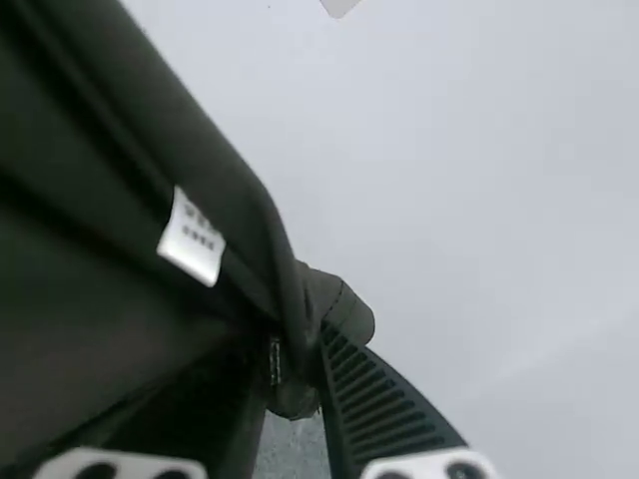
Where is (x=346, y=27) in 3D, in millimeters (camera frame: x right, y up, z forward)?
(18, 229, 485)

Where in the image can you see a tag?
(191, 236)

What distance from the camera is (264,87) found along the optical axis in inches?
19.24

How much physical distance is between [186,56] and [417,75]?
0.242m

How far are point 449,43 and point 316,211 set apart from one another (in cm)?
23.0

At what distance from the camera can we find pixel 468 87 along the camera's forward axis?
18.35 inches

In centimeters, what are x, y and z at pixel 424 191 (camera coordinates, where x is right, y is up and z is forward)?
(10.9, 5.6, 51.4)

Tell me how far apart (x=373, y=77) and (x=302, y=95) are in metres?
0.081

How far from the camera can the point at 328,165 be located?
512mm

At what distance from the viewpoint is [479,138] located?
0.476 m

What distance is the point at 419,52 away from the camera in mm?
470

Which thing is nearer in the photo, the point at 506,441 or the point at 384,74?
the point at 384,74

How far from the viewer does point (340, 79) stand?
0.496 meters

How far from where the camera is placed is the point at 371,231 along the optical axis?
541 millimetres

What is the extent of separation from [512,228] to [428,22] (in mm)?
234

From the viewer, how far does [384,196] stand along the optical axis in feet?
1.715

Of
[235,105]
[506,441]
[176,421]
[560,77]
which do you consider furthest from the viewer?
[506,441]

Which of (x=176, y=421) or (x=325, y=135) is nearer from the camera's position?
(x=176, y=421)
